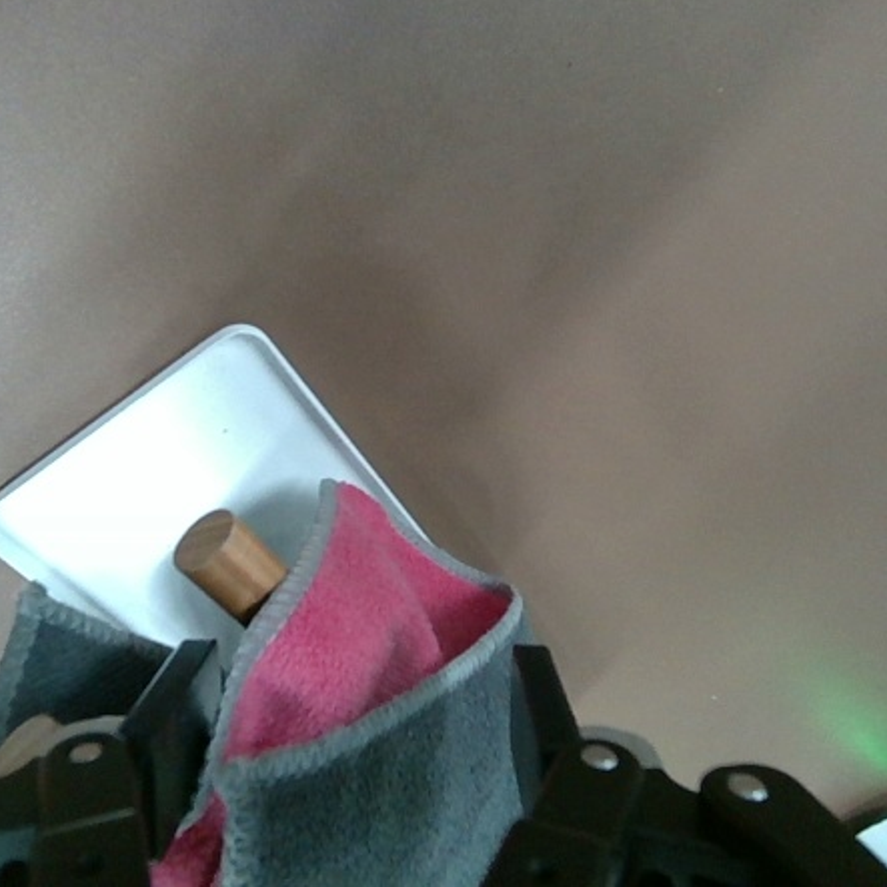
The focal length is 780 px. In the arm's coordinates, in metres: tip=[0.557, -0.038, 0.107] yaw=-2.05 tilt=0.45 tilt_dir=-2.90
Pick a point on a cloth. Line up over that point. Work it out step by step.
Cloth: pixel (367, 669)
Spot straight below the gripper: (363, 708)
Offset right in the picture ≈ 0.002 m
Offset up in the picture ≈ 0.005 m
Picture right, in the arm's axes = (cos(yaw), sin(yaw)) = (cos(-2.05), sin(-2.05)) = (-0.461, -0.887)
Picture up, in the arm's axes = (-sin(yaw), cos(yaw)) = (0.887, -0.461)
Move = offset right × picture right + offset up × picture up = 0.002 × (-0.461, -0.887) + 0.005 × (0.887, -0.461) = (0.004, -0.004) m
Goal = tip + move = (0.557, -0.038) + (0.004, -0.004) = (0.561, -0.042) m
Distance to move = √(0.004² + (-0.004)²) = 0.006 m
Lined up before moving (within 0.02 m)? 0.006 < 0.02, so yes
